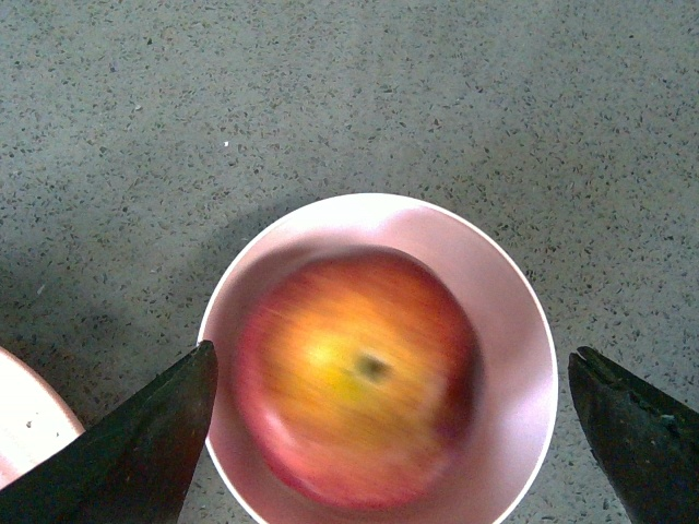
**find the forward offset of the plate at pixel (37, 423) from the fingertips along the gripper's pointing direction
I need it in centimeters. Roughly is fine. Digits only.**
2

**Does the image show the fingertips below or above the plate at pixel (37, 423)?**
above

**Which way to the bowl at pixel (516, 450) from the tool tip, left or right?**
right

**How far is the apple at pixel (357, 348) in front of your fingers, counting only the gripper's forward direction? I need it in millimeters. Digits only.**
8

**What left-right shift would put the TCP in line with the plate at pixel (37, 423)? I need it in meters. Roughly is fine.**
left by 0.11

